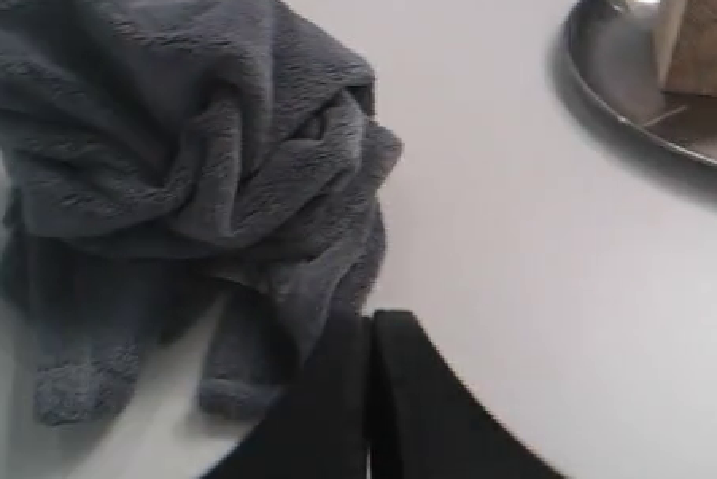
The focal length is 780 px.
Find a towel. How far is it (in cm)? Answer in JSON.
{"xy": [193, 144], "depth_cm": 33.5}
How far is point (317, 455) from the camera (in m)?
0.075
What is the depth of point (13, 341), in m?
0.373
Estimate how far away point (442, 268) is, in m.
0.399
